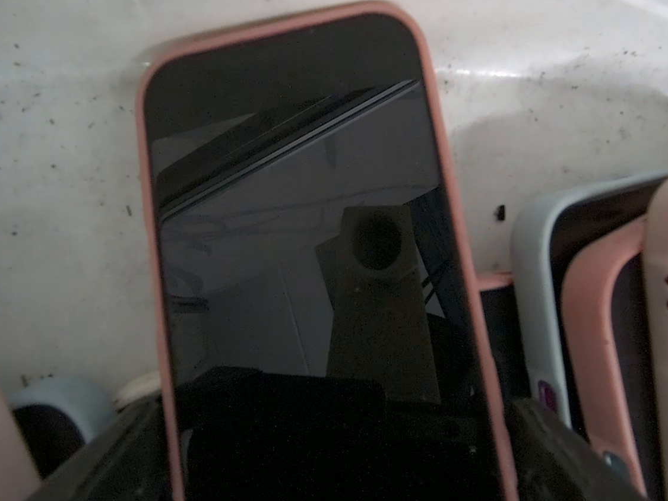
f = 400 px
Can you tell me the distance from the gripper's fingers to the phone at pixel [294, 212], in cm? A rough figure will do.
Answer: 5 centimeters.
